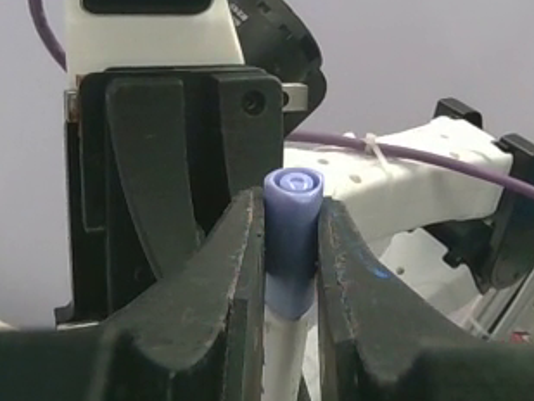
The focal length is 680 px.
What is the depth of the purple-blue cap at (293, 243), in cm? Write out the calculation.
Actual size: about 3.2 cm
Edges: (293, 168), (293, 318)
Apparent size = 318 - 168 = 150 px
Distance = focal length * actual size / apparent size = 680 * 3.2 / 150 = 14.5 cm
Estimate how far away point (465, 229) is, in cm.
48.2
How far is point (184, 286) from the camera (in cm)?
9.4
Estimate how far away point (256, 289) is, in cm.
10.7
